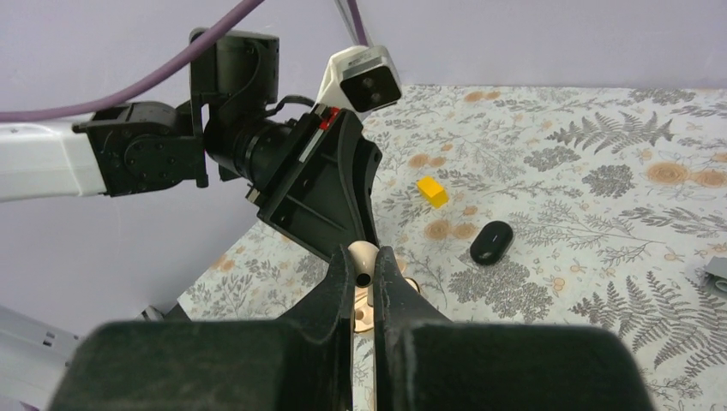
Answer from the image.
Comparing how far the surface at (486, 121) and the surface at (342, 73) are from the camera, the nearer is the surface at (342, 73).
Comparing how far the surface at (619, 49) and the surface at (574, 221) are from the camera, the nearer is the surface at (574, 221).
The real-world distance between the surface at (486, 121) and the surface at (143, 104) is approximately 0.554 meters.
As far as I can tell, the surface at (143, 104) is 0.308 meters from the camera.
distance from the surface at (259, 155) to the surface at (342, 73) is roughly 0.089 meters
